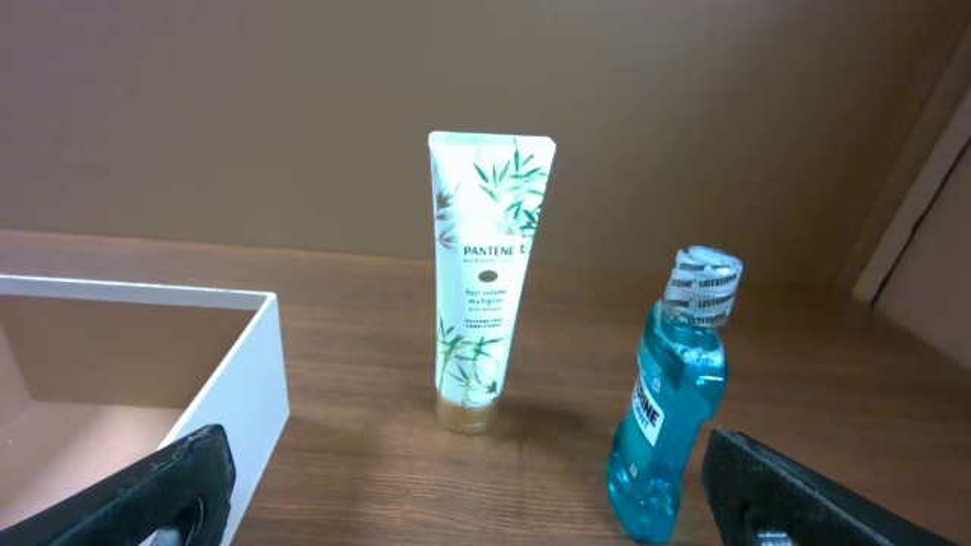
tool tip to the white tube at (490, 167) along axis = 0.223 meters
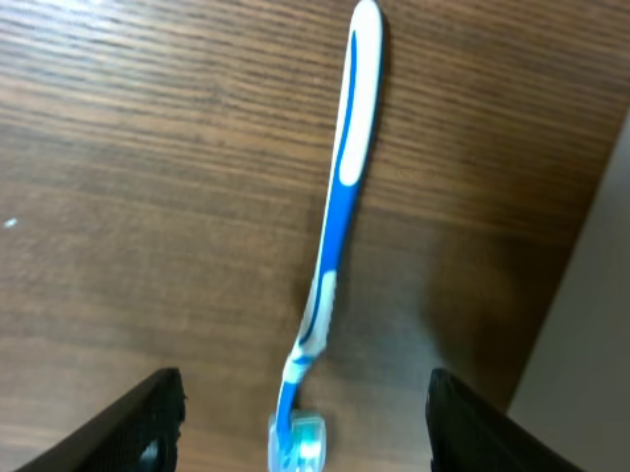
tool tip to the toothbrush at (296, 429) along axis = 0.057 meters
